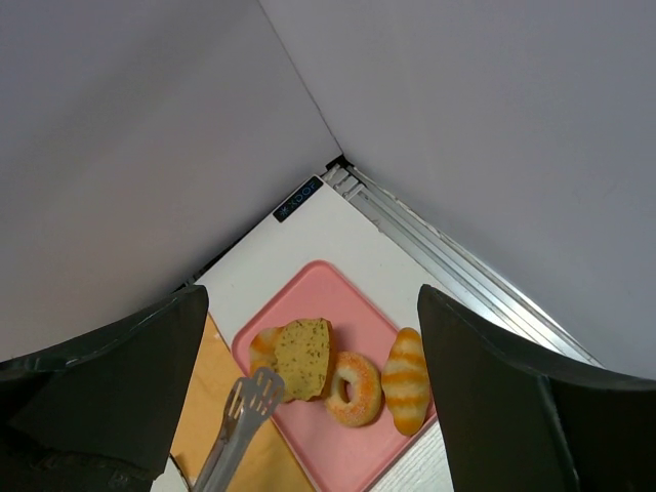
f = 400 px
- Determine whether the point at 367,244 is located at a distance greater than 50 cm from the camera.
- Yep.
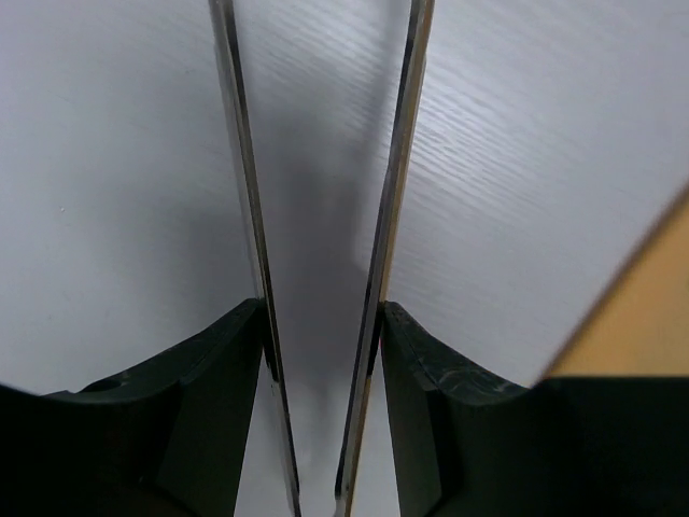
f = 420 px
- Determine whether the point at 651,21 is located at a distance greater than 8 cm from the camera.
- Yep.
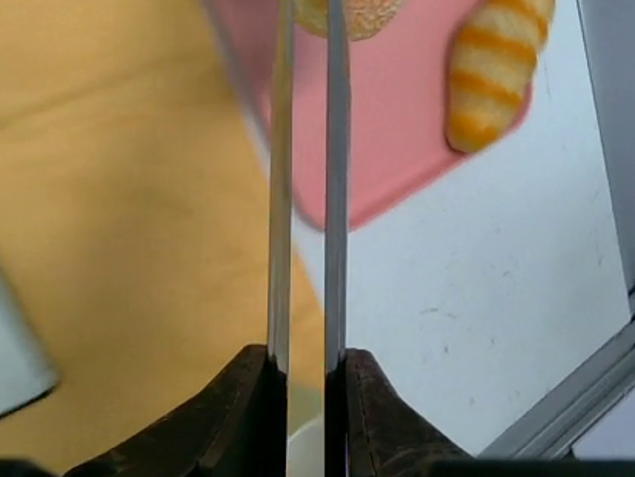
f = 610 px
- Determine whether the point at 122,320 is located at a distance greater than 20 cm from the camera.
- Yep.
